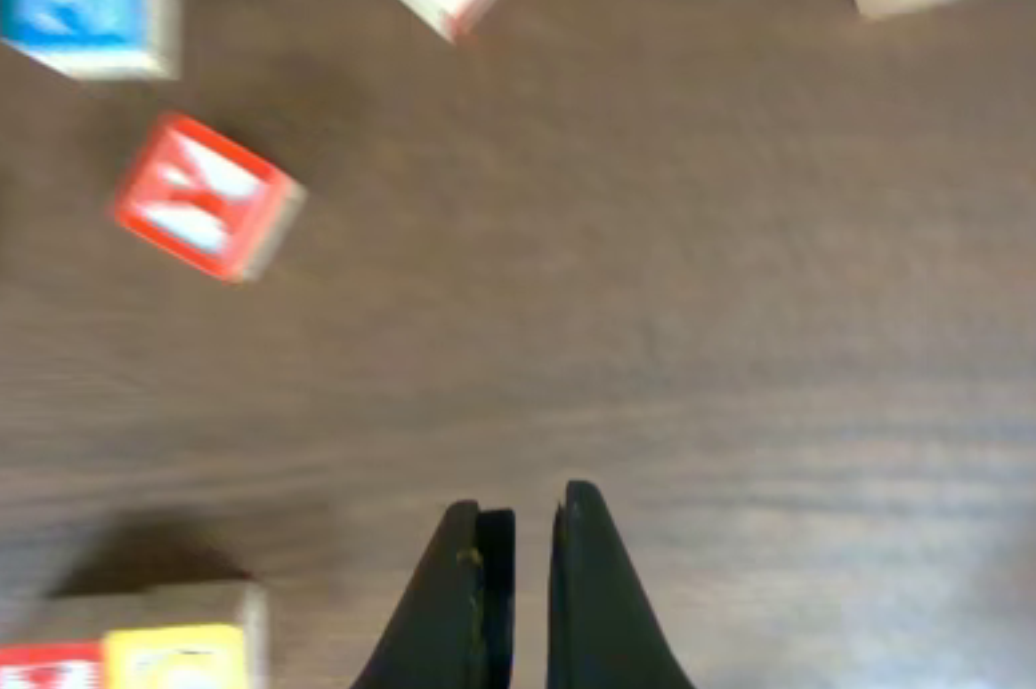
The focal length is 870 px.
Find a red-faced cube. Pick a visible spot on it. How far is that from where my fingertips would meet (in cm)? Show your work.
Where the fingertips would meet: at (491, 546), depth ≈ 9.5 cm
Red-faced cube: at (212, 201), depth ≈ 20.8 cm
Ahead = object depth − fingertip depth = 20.8 − 9.5 = 11.3 cm
Right of the fingertips ≈ -6.8 cm
Down from the fingertips ≈ -4.3 cm
Total distance = √(ahead² + right² + down²) = √(11.3² + (-6.8)² + (-4.3)²) = 13.9 cm
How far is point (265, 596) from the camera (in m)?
0.24
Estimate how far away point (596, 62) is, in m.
0.25
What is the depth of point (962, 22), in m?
0.26
